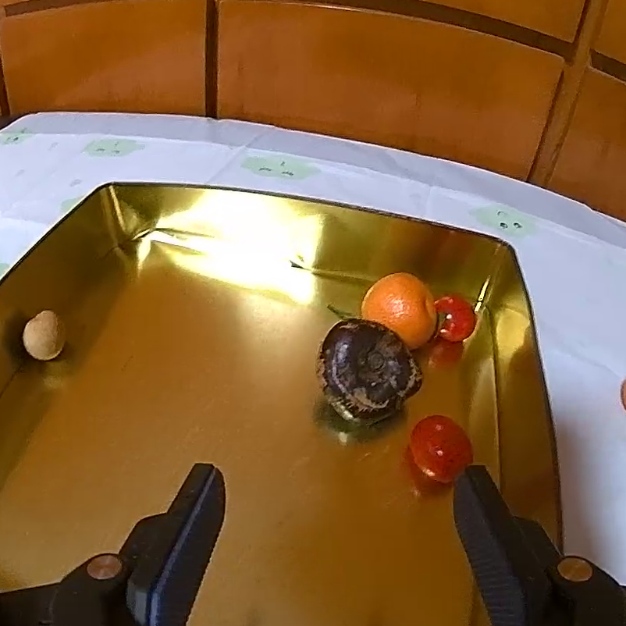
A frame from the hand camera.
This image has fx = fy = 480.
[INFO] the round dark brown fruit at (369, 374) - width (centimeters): 4.8
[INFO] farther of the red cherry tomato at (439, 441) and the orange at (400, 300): orange
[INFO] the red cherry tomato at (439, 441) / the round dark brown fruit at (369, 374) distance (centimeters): 4.5
